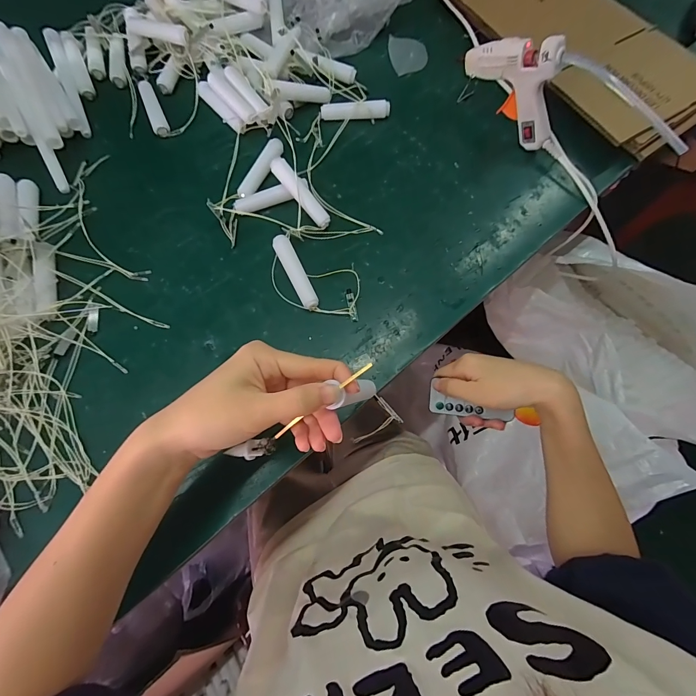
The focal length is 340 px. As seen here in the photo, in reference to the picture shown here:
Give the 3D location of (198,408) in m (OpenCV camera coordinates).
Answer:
(-0.091, 0.037, 0.211)

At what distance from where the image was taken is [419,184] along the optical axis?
436 mm

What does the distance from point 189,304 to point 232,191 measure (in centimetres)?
15.3

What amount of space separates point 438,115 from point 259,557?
720 millimetres

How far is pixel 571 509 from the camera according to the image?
319mm

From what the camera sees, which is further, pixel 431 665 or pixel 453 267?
pixel 453 267

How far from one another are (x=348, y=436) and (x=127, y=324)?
36.9cm

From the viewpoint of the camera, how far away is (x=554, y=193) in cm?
43.4

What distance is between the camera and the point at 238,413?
209mm

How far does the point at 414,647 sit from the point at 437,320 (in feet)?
0.91

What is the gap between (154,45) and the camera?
0.49 m

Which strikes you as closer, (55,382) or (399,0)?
(55,382)

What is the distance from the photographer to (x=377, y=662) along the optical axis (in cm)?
23.3

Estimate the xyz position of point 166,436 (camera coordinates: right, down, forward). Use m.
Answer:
(-0.110, 0.053, 0.208)

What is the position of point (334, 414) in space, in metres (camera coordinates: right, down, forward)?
(-0.009, 0.046, 0.239)

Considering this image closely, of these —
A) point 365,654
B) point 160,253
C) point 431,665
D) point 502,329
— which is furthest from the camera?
point 502,329

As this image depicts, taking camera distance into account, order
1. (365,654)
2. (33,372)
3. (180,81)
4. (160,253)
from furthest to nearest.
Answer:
(180,81) > (160,253) > (33,372) > (365,654)

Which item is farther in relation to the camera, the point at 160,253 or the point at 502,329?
the point at 502,329

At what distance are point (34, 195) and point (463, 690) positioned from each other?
61.4 centimetres

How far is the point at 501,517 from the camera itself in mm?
544

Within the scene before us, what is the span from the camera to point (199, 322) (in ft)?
1.23

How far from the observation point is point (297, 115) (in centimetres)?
46.6

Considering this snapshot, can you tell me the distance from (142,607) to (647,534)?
6.617ft
